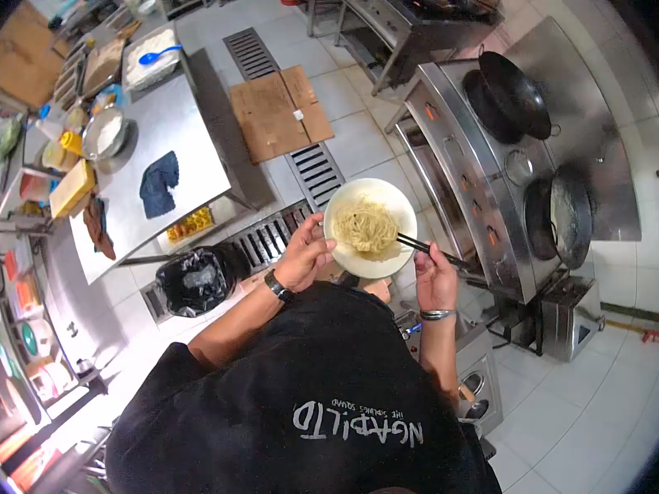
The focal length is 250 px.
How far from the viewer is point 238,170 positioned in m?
1.401

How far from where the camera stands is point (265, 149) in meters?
1.395

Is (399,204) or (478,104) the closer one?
(399,204)

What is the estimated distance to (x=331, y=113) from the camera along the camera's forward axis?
1440 mm

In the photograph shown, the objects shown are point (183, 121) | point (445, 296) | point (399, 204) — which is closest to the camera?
point (445, 296)

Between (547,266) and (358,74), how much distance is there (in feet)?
5.365

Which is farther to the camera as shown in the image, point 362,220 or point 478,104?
point 478,104

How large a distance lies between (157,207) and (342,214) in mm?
581

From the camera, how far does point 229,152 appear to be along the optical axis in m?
1.390

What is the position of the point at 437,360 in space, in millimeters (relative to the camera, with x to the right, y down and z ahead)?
(195, 201, 392)

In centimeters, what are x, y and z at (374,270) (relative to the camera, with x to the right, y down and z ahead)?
(8.0, 4.2, 45.2)

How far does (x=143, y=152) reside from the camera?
0.625 metres

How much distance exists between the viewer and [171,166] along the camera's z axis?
0.639 m

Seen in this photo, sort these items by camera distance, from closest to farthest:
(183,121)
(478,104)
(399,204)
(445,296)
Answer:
(445,296) < (399,204) < (183,121) < (478,104)

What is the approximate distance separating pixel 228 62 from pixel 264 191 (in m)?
0.978

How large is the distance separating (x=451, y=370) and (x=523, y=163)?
1006mm

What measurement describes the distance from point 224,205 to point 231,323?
1.019 meters

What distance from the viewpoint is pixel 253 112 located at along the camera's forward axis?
4.503 feet

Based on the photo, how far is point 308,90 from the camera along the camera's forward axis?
141.4cm

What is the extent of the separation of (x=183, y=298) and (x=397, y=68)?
1.691 m

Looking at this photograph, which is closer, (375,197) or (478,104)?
(375,197)

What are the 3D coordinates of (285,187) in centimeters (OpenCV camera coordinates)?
(-25.8, -34.7, 143.8)

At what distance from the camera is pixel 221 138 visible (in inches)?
54.72
